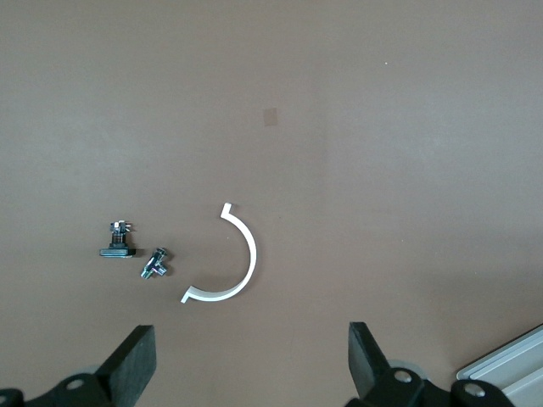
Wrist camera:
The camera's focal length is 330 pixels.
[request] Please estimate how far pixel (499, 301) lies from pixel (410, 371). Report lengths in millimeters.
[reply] 592 millimetres
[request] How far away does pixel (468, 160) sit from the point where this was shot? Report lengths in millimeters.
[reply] 555 millimetres
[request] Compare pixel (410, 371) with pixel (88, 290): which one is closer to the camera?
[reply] Pixel (410, 371)
